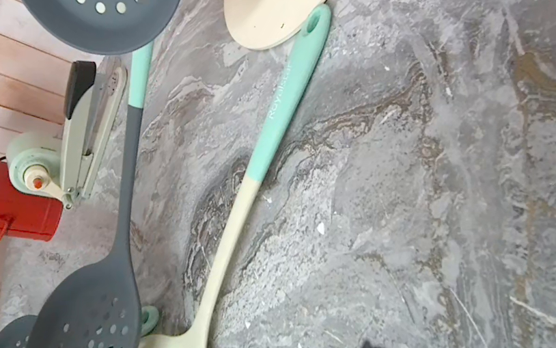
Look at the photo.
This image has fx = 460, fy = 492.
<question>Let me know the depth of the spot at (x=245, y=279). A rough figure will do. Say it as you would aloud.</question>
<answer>thirty centimetres</answer>
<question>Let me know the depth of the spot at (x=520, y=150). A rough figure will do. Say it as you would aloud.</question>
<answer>nineteen centimetres</answer>
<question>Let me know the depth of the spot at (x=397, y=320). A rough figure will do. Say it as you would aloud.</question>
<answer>twenty-one centimetres</answer>
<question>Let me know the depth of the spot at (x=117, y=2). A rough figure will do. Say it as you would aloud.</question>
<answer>twenty-three centimetres</answer>
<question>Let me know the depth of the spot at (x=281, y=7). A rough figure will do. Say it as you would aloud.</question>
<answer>thirty-one centimetres</answer>
